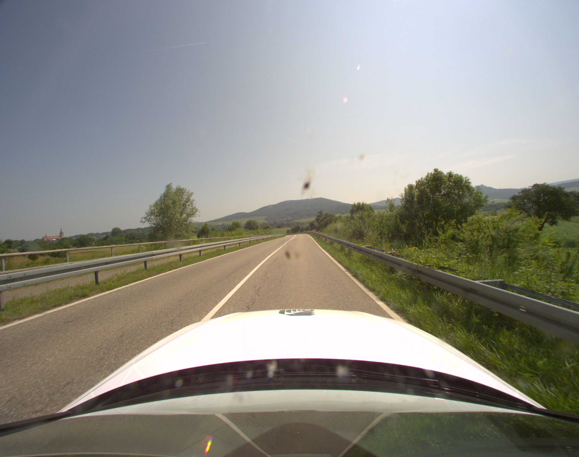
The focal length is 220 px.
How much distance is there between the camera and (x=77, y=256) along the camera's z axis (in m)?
10.5

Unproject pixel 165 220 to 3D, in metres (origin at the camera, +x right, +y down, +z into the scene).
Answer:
(-14.54, -0.74, 24.61)

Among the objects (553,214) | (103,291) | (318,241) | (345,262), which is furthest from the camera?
(553,214)

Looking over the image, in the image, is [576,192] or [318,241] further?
[576,192]

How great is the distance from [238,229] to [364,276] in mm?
37122

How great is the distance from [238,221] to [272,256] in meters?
36.6

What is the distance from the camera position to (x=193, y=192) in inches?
1106

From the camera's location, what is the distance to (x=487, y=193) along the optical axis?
11280 millimetres

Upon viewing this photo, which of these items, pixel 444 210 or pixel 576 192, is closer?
pixel 444 210

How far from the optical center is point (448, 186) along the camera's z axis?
470 inches

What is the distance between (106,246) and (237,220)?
115 feet

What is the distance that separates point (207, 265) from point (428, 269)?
308 inches

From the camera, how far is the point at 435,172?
1213cm

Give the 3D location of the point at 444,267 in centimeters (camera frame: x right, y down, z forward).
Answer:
(261, 69, 374)

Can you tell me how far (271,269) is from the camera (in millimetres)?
7649

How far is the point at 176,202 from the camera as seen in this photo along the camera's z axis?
25145mm

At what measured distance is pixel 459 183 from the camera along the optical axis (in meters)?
11.6

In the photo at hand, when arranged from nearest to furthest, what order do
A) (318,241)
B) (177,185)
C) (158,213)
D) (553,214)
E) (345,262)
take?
(345,262)
(318,241)
(158,213)
(177,185)
(553,214)

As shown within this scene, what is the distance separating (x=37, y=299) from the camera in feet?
15.2

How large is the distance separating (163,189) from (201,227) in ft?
26.7

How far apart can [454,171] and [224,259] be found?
42.9ft

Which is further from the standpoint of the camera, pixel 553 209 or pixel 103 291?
pixel 553 209

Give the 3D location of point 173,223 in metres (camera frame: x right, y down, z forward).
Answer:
(-14.03, -0.47, 25.22)
